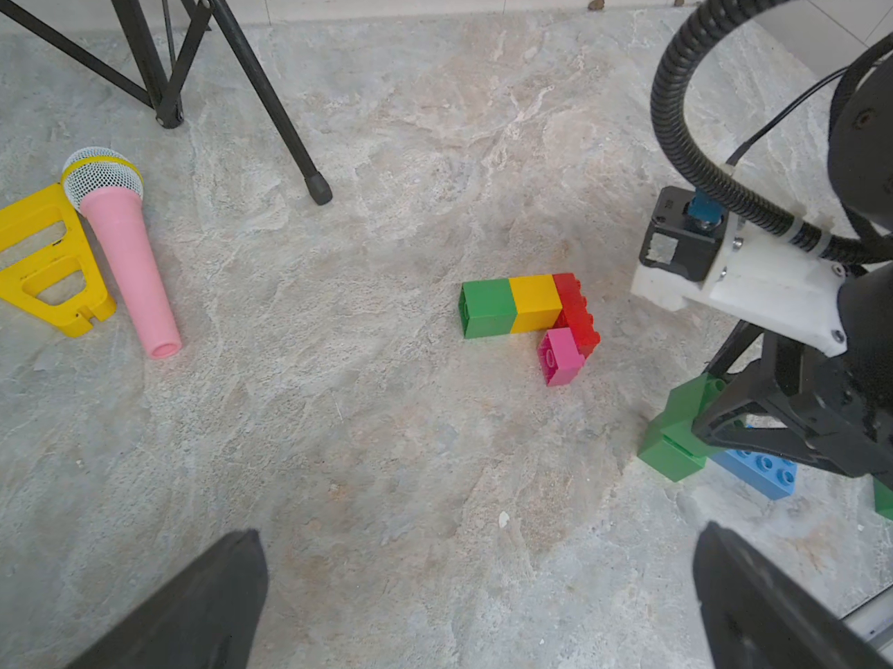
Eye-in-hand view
[request] In the camera image, which side of the microphone, left or right, is the one nearer the gripper?
[reply] right
[request] From the camera's view, which side of the red brick seen at 578,308 faces away from the microphone, left or right, so a sideways reach there won't hit the microphone?
[reply] right
[request] A stop to keep the red brick seen at 578,308 from being shoved away by the gripper should go on which side of the red brick seen at 578,308, left or right, in the camera's view?
[reply] right
